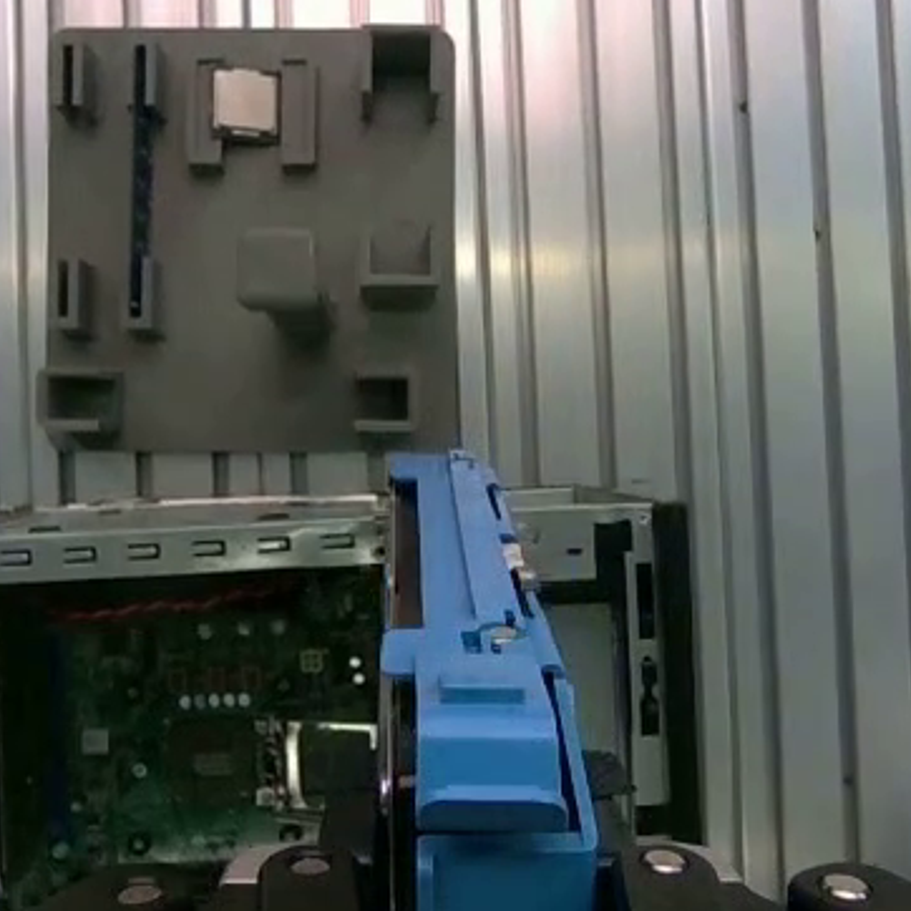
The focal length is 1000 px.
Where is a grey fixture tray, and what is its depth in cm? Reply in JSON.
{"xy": [250, 240], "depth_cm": 37.2}
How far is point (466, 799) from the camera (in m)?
0.118
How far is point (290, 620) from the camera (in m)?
0.493
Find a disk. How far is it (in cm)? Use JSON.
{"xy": [474, 653], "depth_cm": 15.5}
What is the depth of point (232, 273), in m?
0.510
